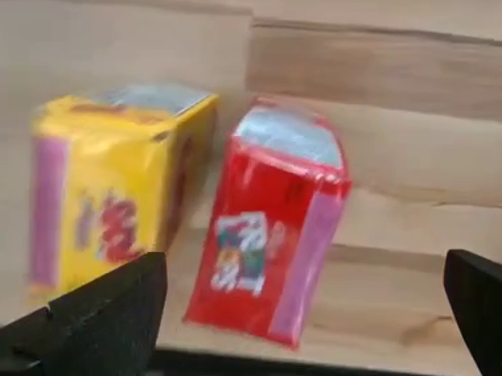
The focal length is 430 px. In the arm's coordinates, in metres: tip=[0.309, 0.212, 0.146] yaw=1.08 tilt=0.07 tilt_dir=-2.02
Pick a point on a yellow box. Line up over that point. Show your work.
Yellow box: pixel (110, 189)
Going straight down, the gripper lands at: (308, 220)
Gap right in the picture: about -0.062 m
Gap up in the picture: about 0.010 m
Picture right, in the arm's axes = (cos(yaw), sin(yaw)) = (cos(1.08), sin(1.08)) = (0.471, 0.882)
Picture up, in the arm's axes = (-sin(yaw), cos(yaw)) = (-0.882, 0.471)
Move = gap right * picture right + gap up * picture up = -0.062 * (0.471, 0.882) + 0.010 * (-0.882, 0.471) = (-0.038, -0.050) m
Goal = tip + move = (0.309, 0.212) + (-0.038, -0.050) = (0.271, 0.162) m
Distance to move = sqrt((-0.038)^2 + (-0.050)^2) = 0.063 m
Lined up already (within 0.02 m)? 0.063 >= 0.02, so no
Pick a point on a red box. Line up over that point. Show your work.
Red box: pixel (264, 223)
Going straight down, the gripper lands at: (308, 220)
Gap right in the picture: about -0.013 m
Gap up in the picture: about 0.000 m
Picture right, in the arm's axes = (cos(yaw), sin(yaw)) = (cos(1.08), sin(1.08)) = (0.471, 0.882)
Picture up, in the arm's axes = (-sin(yaw), cos(yaw)) = (-0.882, 0.471)
Move = gap right * picture right + gap up * picture up = -0.013 * (0.471, 0.882) + 0.000 * (-0.882, 0.471) = (-0.006, -0.011) m
Goal = tip + move = (0.309, 0.212) + (-0.006, -0.011) = (0.303, 0.201) m
Distance to move = sqrt((-0.006)^2 + (-0.011)^2) = 0.013 m
Lined up already (within 0.02 m)? 0.013 < 0.02, so yes
